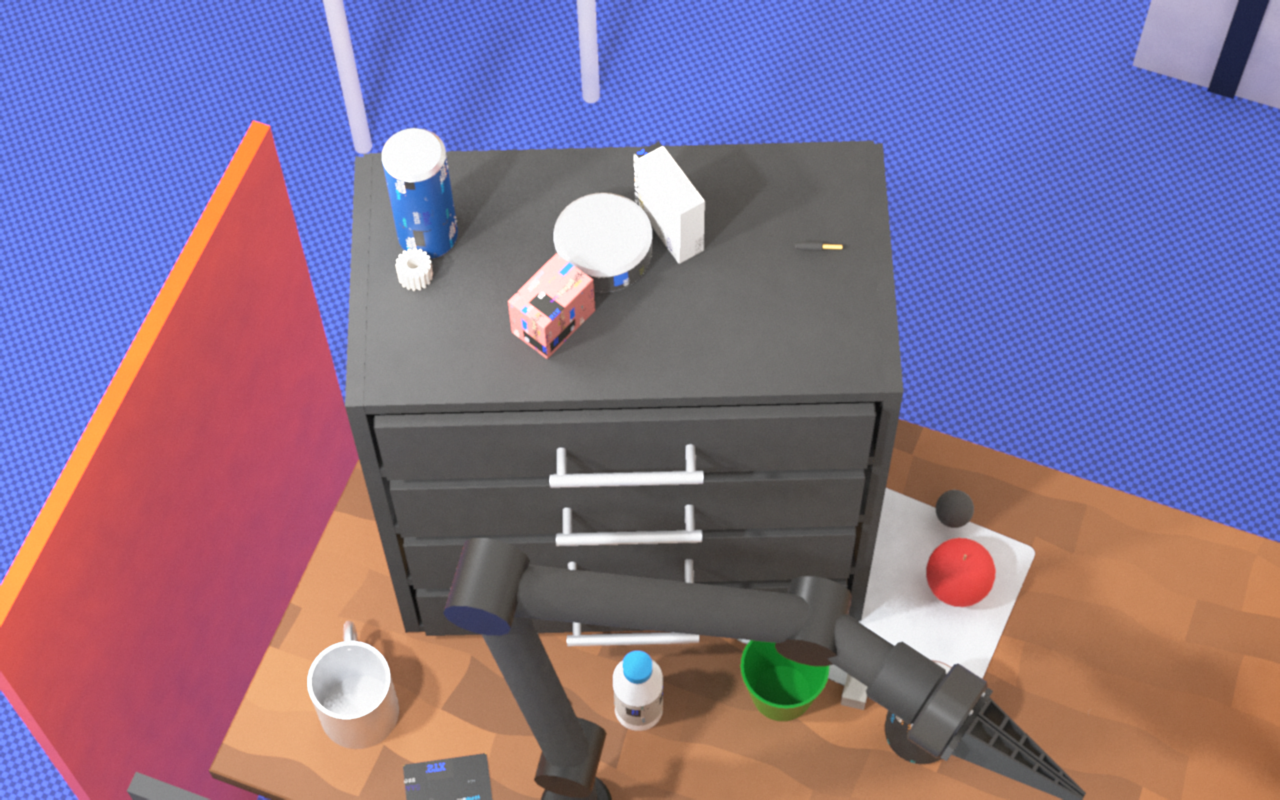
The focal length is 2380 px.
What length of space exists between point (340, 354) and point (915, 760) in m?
1.538

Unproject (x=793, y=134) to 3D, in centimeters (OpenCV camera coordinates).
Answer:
(24.8, -42.9, 384.8)

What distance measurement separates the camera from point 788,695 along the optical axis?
2.442 metres

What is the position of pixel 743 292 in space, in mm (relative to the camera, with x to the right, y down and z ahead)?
(90, -94, 2072)

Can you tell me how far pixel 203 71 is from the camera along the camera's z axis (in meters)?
3.920

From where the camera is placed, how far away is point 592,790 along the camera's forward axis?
7.507 feet

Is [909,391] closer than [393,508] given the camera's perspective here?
No

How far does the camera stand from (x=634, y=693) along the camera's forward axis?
234.9 centimetres

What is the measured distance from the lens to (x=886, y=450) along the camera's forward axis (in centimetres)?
212.3

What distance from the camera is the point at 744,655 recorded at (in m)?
2.386

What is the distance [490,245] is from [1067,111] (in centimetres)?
197.6

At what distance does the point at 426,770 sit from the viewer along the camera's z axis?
2413 millimetres

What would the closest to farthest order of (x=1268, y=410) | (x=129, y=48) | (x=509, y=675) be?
(x=509, y=675)
(x=1268, y=410)
(x=129, y=48)

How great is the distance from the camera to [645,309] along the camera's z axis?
81.33 inches

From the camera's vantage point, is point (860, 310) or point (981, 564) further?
point (981, 564)

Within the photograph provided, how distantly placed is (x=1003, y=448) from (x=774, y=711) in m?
1.289

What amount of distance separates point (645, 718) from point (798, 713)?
0.508 ft

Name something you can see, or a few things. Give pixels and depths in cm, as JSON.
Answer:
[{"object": "can", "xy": [420, 191], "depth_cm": 199.0}]
